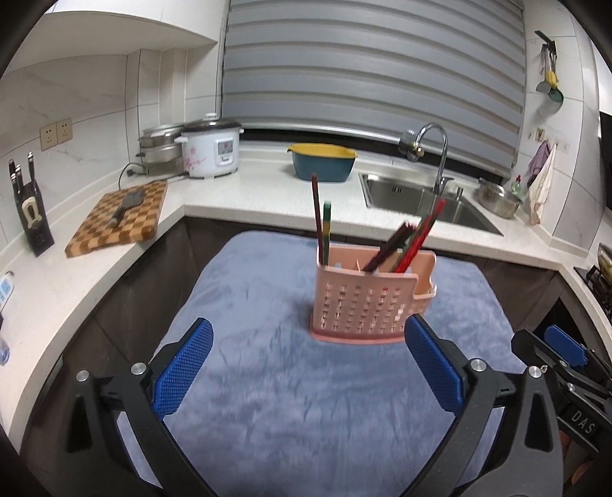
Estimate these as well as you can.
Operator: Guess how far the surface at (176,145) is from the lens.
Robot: About 808 mm.
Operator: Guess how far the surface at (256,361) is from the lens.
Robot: About 315 mm.
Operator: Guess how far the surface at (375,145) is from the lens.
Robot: About 1078 mm.
